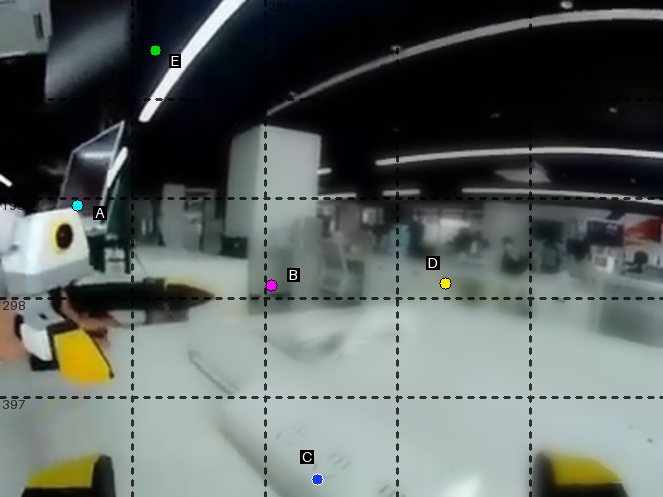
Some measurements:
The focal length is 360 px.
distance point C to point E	3.893 m
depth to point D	2.696 m
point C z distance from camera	0.185 m
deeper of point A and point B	point B
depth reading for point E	2.914 m
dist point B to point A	3.971 m
